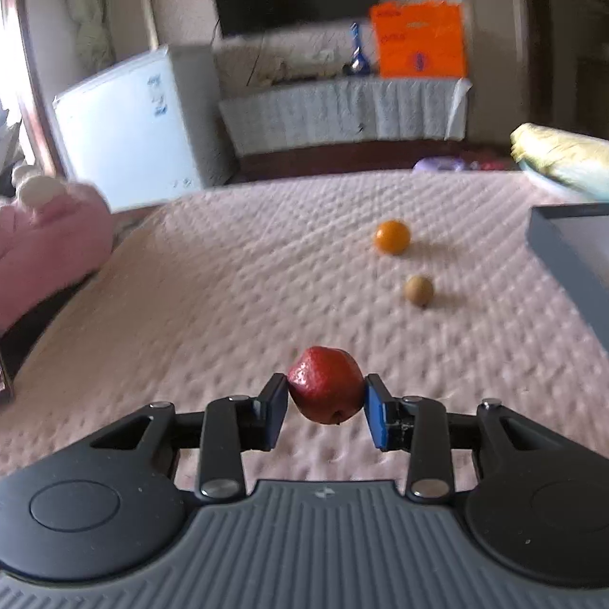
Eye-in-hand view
Would the brown kiwi go between two walls 4 cm apart? (Y/N) -> Y
Distance, the red apple located at (326, 384) to the pink plush toy located at (41, 239)? -> Around 36.9 cm.
distance camera the red apple -> 14.3 cm, roughly.
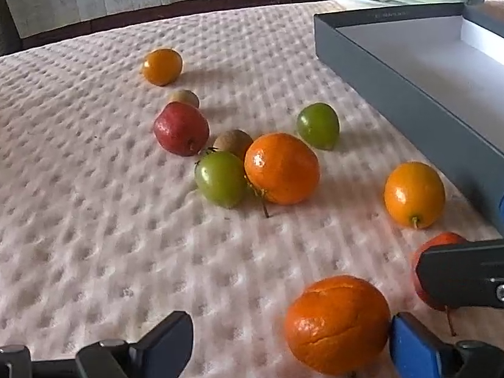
Would the wrinkled orange go between two walls 2 cm apart? (Y/N) -> N
Distance, the wrinkled orange located at (337, 324) to the pink blanket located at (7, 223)? -> Around 21.7 cm.
distance camera the pink blanket -> 24.4 cm, roughly.
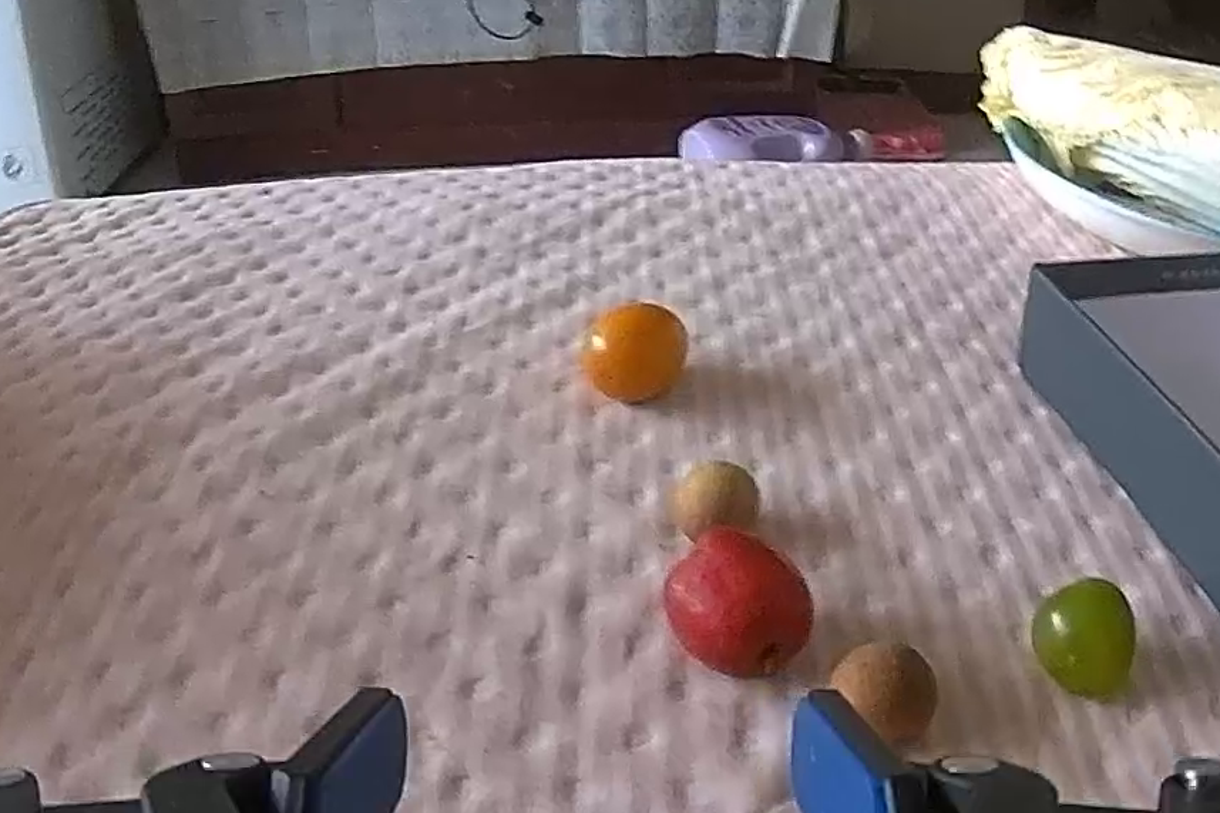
Would the apple go between two walls 6.6 cm apart? (Y/N) -> Y
Distance, the plate located at (1102, 208) to the apple located at (738, 600)? -> Around 29.9 cm.
distance camera the plate -> 42.5 cm, roughly.
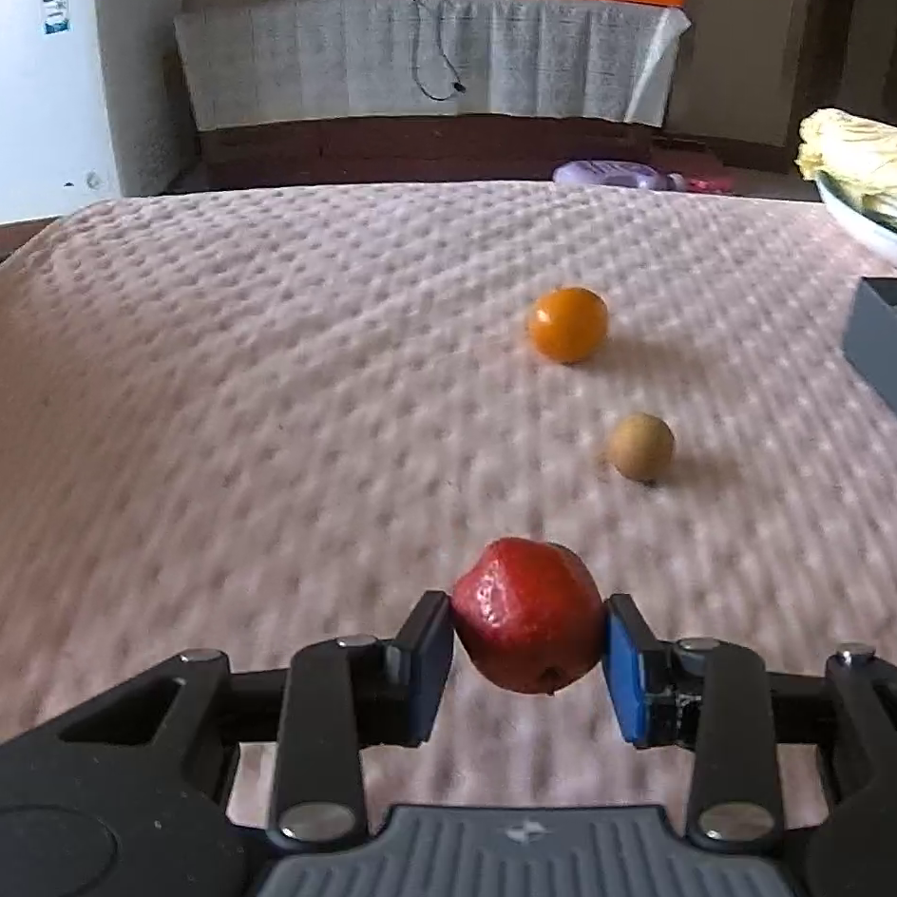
Would the orange go between two walls 5 cm apart? (Y/N) -> Y
Distance, the orange located at (569, 325) to the red fruit located at (528, 629)? -> Around 17.9 cm.
distance camera the red fruit located at (528, 629) -> 14.3 cm, roughly.
